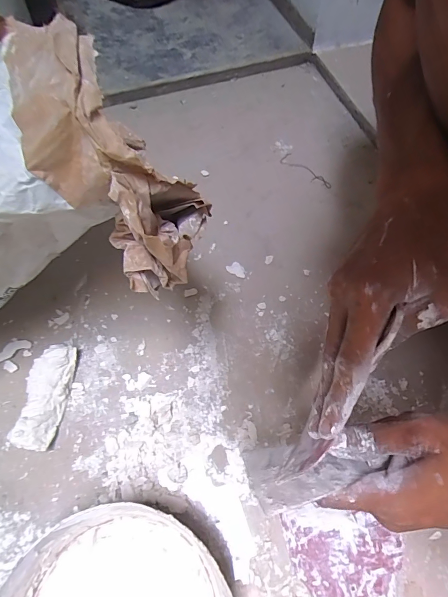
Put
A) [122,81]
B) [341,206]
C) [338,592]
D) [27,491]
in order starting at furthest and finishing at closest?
[122,81] > [341,206] > [27,491] > [338,592]

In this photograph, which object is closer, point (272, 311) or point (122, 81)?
point (272, 311)

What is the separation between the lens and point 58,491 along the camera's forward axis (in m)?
0.365

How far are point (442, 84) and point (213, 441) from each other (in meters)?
0.355

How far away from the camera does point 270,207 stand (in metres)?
0.517

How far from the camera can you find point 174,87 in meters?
0.608

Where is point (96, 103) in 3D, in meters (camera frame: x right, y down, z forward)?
(-0.059, -0.091, 0.170)

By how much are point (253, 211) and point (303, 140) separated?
17.0 cm

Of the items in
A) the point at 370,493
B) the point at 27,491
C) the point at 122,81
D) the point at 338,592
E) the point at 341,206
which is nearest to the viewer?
the point at 370,493

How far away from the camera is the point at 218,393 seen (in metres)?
0.403

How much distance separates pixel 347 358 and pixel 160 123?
52.5cm

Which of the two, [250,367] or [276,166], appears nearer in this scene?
[250,367]

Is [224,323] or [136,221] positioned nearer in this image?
[136,221]

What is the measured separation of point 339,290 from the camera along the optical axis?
0.756 feet

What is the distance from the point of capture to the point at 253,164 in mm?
549

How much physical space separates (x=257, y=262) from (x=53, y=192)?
0.308 meters

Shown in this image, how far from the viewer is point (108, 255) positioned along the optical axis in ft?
1.538

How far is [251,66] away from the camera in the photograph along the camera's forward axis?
0.634 meters

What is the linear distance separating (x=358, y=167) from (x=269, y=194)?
0.153 meters

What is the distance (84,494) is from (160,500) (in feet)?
0.252

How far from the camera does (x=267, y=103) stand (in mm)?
616

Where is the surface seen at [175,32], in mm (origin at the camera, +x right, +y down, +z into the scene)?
(-88, -488, 663)

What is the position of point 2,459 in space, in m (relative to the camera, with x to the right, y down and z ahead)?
(-0.224, 0.164, 0.378)
